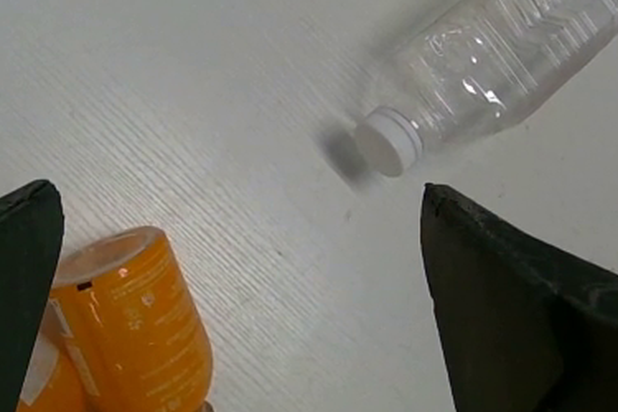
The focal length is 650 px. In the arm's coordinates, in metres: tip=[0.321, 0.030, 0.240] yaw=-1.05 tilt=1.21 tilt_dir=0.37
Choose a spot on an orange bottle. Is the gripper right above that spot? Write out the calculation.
Orange bottle: at (139, 341)
Going straight down, the gripper lands at: (114, 255)
Offset right in the picture ≈ 0.013 m
Offset up in the picture ≈ -0.037 m
Picture right, in the arm's axes = (cos(yaw), sin(yaw)) = (cos(-1.05), sin(-1.05)) = (0.498, -0.867)
Picture up, in the arm's axes = (-sin(yaw), cos(yaw)) = (0.867, 0.498)
Move = offset right × picture right + offset up × picture up = 0.013 × (0.498, -0.867) + (-0.037) × (0.867, 0.498) = (-0.026, -0.030) m
Goal = tip + move = (0.321, 0.030) + (-0.026, -0.030) = (0.295, 0.000) m
Length of the move = √((-0.026)² + (-0.030)²) = 0.040 m
Lined up (within 0.02 m)? 0.040 ≥ 0.02, so no
